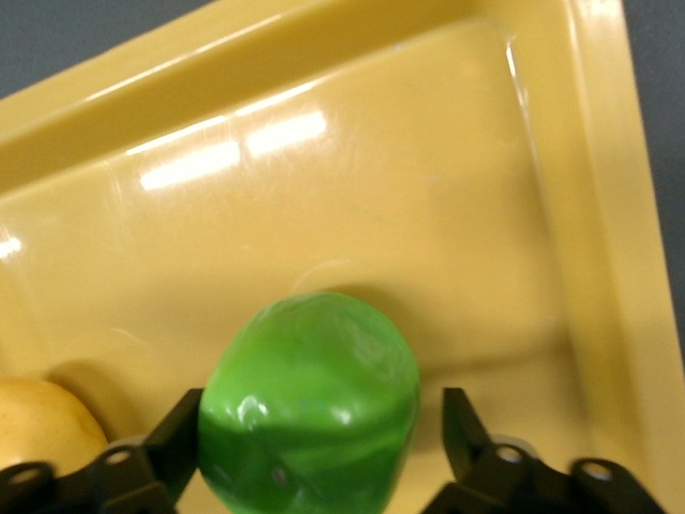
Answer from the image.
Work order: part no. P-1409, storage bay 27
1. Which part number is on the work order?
P-1409
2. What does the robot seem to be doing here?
It seems to be picking up or placing a shiny green object in a yellow tray.
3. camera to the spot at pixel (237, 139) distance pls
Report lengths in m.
0.164 meters
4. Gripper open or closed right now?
It's open, with its two black fingers apart on either side of the green object.
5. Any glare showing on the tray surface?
Yes, bright light reflections
